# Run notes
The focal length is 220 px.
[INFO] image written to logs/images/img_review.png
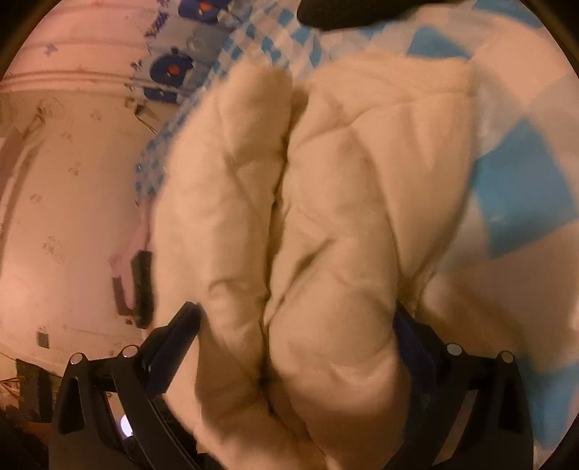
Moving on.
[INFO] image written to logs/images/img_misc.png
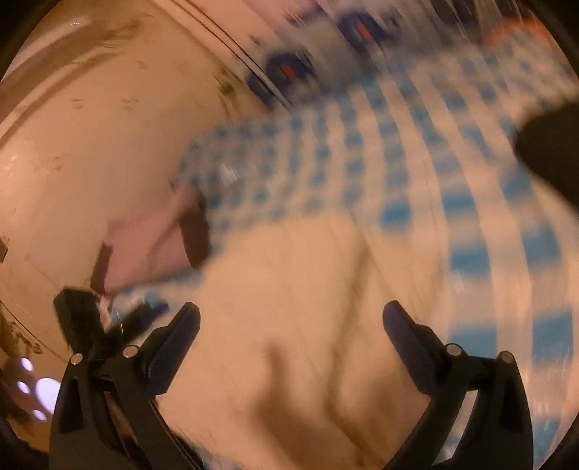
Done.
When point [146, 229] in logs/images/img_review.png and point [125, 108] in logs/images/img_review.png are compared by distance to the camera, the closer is point [146, 229] in logs/images/img_review.png.
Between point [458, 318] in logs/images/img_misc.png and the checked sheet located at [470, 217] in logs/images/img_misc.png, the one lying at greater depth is the checked sheet located at [470, 217] in logs/images/img_misc.png.
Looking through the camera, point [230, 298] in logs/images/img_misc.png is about 23.1 centimeters away.
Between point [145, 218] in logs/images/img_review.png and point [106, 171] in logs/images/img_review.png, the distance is 68.5 centimeters.
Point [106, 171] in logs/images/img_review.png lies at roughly 103.3 centimeters from the camera.
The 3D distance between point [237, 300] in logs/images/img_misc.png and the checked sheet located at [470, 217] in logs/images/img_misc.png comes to 32.9 centimeters.
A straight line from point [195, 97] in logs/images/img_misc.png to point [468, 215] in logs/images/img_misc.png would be 152.4 centimeters long.
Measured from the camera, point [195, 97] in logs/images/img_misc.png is 112.2 centimeters away.
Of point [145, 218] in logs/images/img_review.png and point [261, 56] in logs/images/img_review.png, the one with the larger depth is point [145, 218] in logs/images/img_review.png.
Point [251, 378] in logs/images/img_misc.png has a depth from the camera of 17.1 centimeters.
